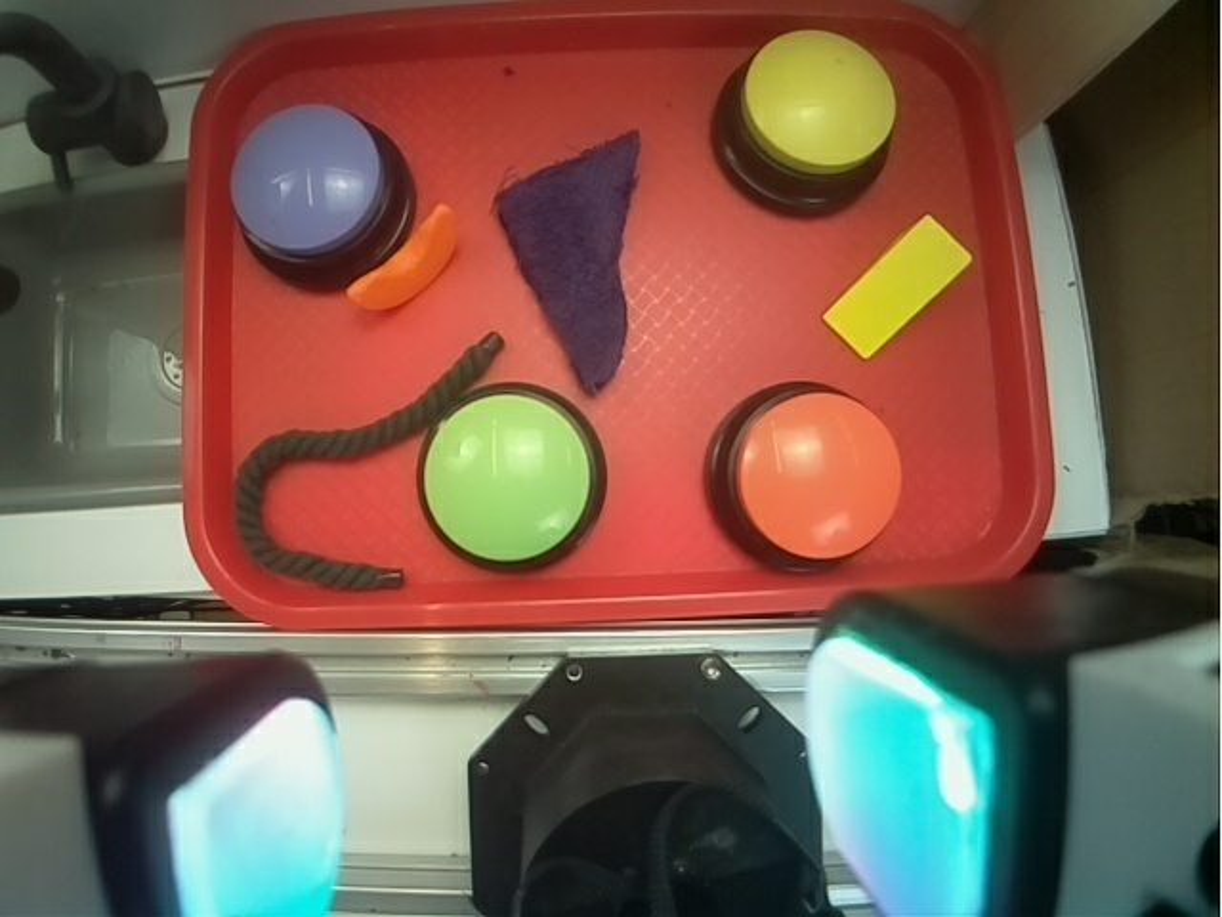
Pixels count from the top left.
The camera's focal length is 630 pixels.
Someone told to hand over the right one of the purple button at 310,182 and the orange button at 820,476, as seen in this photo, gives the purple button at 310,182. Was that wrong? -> Yes.
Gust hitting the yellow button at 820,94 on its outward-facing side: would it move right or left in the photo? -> Left.
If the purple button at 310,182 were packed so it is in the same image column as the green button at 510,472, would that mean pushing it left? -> No.
